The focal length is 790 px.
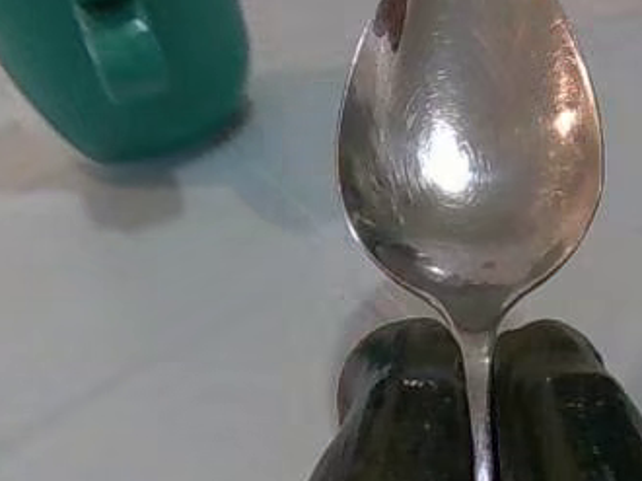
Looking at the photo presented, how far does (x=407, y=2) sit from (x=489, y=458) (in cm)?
7.1

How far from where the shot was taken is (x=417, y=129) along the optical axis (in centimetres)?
11.5

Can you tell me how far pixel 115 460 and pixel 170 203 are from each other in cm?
9.7

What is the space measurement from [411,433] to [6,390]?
131 mm

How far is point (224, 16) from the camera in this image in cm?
24.7

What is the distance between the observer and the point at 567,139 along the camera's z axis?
11.4cm

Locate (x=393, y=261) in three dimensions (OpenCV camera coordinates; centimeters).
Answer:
(1.0, 0.3, 11.3)

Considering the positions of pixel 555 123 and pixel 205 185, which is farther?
pixel 205 185

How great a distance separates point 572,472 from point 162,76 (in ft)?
0.549

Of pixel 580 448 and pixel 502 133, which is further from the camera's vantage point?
pixel 502 133

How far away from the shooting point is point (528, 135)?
11.3 centimetres

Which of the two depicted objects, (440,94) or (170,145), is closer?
(440,94)

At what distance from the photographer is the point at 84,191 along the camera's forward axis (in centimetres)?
24.9

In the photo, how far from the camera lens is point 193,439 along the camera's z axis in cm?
14.9

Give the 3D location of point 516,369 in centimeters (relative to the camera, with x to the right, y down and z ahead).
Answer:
(2.1, 1.4, 8.4)

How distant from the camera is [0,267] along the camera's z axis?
0.221m

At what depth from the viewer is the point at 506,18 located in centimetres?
11.8
